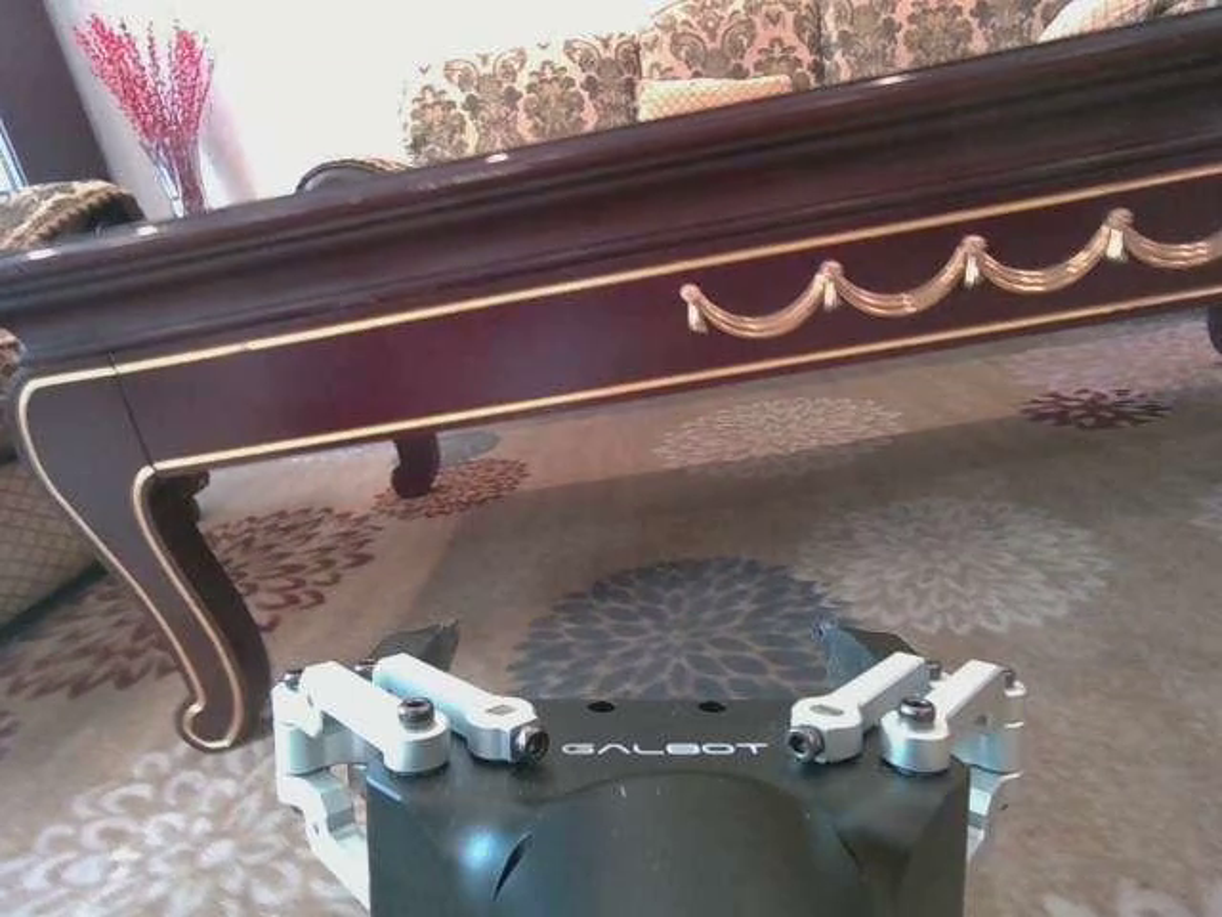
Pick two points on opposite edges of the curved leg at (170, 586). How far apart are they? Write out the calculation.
Actual size ≈ 40.0 cm
Endpoints: (52, 377), (251, 729)
Apparent size = √((251 − 52)² + (729 − 377)²) = 404 px
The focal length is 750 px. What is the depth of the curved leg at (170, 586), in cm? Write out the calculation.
Distance = focal length × actual size / apparent size = 750 × 40.0 / 404 = 74.3 cm
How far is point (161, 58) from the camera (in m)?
2.494
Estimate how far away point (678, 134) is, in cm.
53.0
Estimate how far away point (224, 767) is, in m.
0.762
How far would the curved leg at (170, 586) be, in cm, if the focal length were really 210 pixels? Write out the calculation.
Distance = focal length × actual size / apparent size = 210 × 40.0 / 404 = 20.8 cm
